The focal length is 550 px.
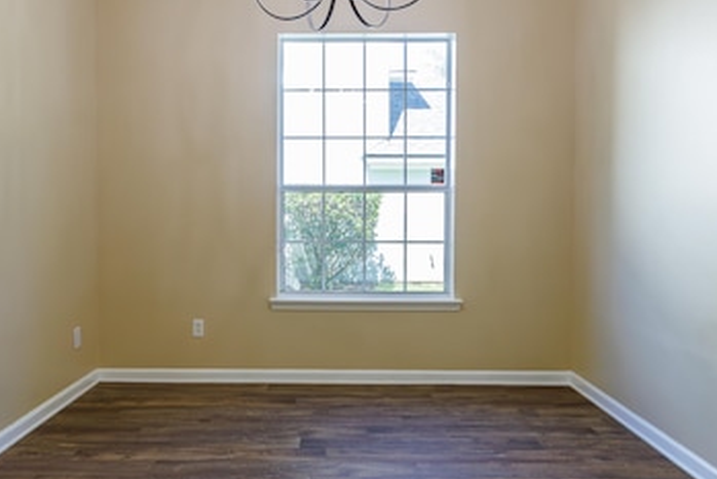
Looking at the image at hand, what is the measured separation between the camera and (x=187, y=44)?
3.54m

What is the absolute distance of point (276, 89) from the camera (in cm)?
358

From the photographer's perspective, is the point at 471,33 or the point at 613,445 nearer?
the point at 613,445

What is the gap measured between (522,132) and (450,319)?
133 centimetres

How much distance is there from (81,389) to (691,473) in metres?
3.33

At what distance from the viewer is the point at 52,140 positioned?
3.04m

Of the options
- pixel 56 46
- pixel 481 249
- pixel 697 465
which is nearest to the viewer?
pixel 697 465

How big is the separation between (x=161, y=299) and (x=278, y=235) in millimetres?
889

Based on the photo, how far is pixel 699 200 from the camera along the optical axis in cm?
240

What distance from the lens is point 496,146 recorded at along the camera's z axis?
11.9 feet

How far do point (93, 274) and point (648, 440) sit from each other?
336cm

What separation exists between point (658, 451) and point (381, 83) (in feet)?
8.71

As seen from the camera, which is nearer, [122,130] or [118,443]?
[118,443]

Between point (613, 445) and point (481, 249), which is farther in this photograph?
point (481, 249)

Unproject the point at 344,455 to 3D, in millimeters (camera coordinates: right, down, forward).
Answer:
(-72, 1009, 2596)

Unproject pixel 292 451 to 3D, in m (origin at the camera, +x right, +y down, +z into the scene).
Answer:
(-0.32, 1.01, 2.63)

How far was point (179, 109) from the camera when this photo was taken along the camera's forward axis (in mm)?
3560

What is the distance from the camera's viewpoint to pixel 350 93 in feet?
12.2

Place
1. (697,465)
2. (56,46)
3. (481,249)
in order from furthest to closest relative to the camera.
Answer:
(481,249) → (56,46) → (697,465)

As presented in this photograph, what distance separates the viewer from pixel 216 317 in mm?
3658

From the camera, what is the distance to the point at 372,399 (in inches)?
132

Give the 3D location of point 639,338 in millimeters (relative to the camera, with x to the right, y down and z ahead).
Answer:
(1467, 512, 2918)

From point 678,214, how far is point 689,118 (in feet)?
1.43
